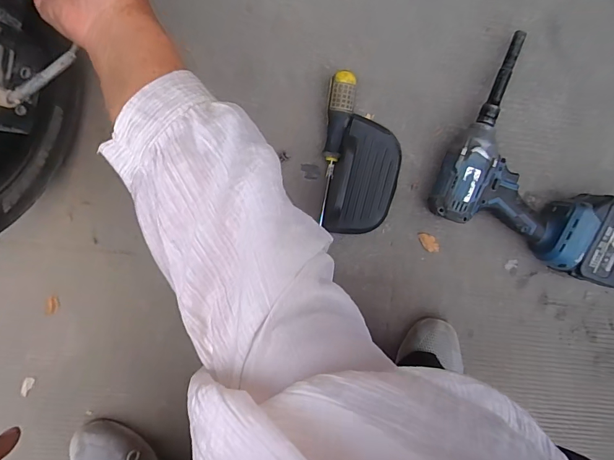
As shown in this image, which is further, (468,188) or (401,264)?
(401,264)

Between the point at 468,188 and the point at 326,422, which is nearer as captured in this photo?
the point at 326,422

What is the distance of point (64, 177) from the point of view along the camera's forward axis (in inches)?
20.41

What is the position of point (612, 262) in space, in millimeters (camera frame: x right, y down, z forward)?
(383, 41, 465)

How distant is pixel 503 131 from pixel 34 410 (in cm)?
76.7

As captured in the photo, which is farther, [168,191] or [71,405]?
[71,405]

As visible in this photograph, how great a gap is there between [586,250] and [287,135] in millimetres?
406

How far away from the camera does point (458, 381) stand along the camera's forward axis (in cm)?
16.7

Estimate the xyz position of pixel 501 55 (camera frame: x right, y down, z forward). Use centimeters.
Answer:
(25.5, -23.0, 49.5)

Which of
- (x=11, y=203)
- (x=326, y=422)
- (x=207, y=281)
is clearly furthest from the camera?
(x=11, y=203)

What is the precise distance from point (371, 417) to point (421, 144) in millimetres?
436

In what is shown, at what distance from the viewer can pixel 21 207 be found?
1.475 ft

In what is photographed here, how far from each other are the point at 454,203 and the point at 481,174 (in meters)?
0.048

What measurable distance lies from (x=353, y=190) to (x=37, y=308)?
0.462m

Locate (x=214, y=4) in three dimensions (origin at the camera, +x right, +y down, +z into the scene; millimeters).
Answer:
(-114, -280, 486)

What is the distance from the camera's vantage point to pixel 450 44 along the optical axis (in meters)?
0.502

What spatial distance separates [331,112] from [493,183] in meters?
0.226

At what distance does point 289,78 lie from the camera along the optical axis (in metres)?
0.496

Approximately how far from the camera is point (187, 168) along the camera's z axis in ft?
0.796

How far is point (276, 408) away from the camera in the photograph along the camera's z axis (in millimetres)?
161

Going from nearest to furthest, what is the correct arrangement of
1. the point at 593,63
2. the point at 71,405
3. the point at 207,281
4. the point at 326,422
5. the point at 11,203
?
the point at 326,422 → the point at 207,281 → the point at 11,203 → the point at 593,63 → the point at 71,405

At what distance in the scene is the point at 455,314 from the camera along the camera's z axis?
1.848ft

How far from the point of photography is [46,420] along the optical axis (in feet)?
1.879
